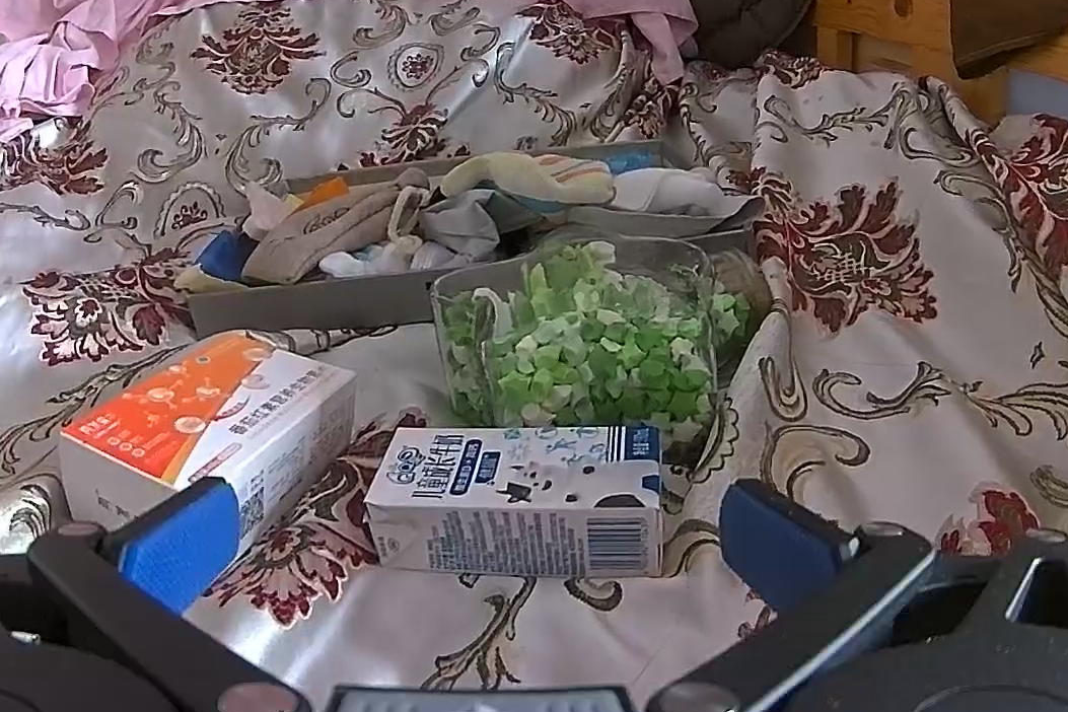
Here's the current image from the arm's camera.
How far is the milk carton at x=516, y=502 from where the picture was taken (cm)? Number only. 26.9
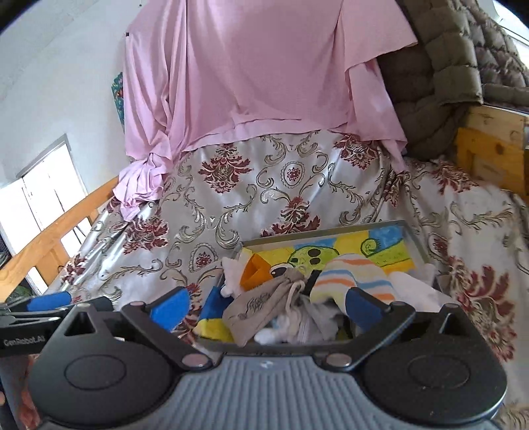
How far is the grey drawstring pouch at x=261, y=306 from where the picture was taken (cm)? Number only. 32.6
